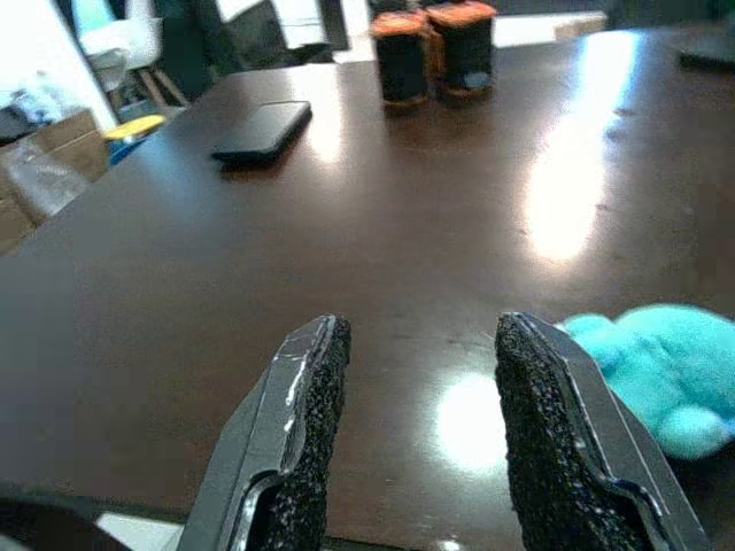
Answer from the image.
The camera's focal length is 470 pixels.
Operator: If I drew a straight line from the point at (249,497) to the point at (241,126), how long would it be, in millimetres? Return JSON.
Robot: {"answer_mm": 564}
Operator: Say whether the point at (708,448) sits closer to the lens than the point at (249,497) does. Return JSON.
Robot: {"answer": false}
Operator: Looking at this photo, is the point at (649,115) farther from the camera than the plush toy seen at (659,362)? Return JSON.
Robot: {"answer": true}
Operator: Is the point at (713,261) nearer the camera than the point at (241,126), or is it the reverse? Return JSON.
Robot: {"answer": "point at (713,261)"}
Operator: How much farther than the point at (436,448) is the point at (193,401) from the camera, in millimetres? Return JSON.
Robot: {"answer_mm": 46}
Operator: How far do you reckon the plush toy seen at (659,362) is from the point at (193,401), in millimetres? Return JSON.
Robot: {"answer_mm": 234}
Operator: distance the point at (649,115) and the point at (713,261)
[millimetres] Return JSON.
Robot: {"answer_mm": 230}
